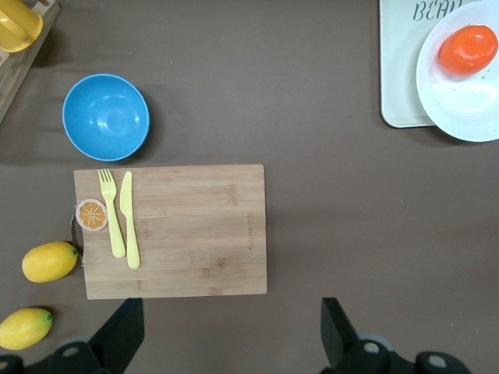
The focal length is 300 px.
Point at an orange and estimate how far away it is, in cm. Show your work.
Location: (468, 49)
Opposite edges: (455, 32), (481, 69)
Span in the image = √((481 − 455)² + (69 − 32)²) = 45 px
Real span ≈ 7.4 cm
Distance = focal length × real span ÷ span in the image = 300 × 7.4 ÷ 45 = 49.3 cm
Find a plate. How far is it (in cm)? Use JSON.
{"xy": [468, 109], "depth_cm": 53.6}
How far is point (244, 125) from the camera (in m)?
0.531
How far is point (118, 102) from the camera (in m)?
0.506
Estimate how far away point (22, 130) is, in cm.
52.2
